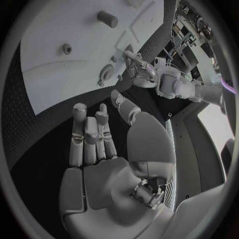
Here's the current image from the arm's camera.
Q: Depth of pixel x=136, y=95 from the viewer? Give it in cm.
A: 172.6cm
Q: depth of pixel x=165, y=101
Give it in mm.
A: 2259mm
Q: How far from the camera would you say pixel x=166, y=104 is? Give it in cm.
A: 226.4cm
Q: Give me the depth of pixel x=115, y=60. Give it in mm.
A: 187mm
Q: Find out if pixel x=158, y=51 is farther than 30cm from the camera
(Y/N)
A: Y
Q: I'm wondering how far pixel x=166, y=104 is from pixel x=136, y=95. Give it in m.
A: 1.552m
